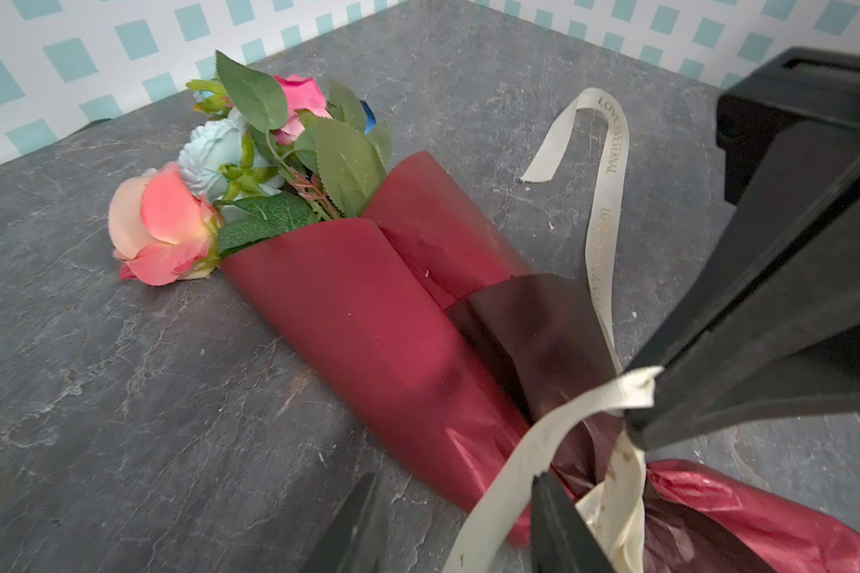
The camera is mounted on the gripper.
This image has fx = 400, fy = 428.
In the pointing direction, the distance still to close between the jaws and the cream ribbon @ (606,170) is 331 mm.
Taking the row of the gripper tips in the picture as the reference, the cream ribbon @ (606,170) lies above it.
